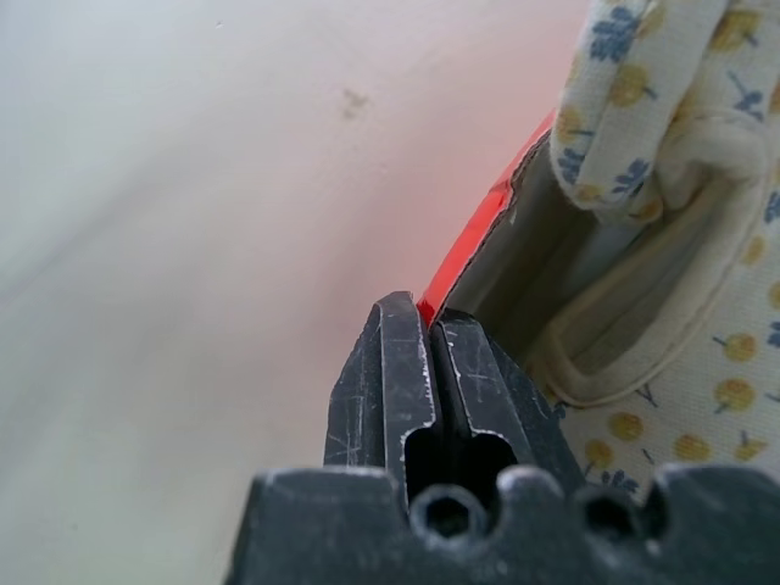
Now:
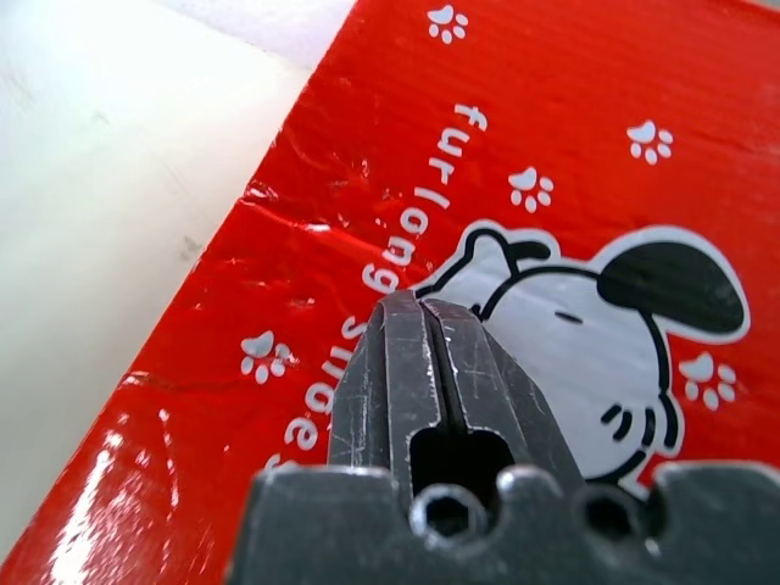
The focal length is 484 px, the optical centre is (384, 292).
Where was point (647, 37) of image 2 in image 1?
out of view
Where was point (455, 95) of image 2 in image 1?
out of view
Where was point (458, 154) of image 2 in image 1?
out of view
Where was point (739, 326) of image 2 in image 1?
out of view
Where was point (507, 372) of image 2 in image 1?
on the gripper
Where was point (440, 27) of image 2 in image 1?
out of view
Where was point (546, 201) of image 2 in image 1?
out of view
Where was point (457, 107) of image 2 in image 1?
out of view
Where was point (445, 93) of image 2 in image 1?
out of view
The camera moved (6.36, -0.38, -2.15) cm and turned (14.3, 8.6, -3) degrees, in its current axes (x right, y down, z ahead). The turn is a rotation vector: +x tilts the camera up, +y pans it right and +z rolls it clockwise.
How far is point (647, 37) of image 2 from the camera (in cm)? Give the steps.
Same point in image 1: out of view, so can't triangulate
Estimated depth: about 12.5 cm
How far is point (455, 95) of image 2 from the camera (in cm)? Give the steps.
Same point in image 1: out of view, so can't triangulate
Estimated depth: about 12.1 cm
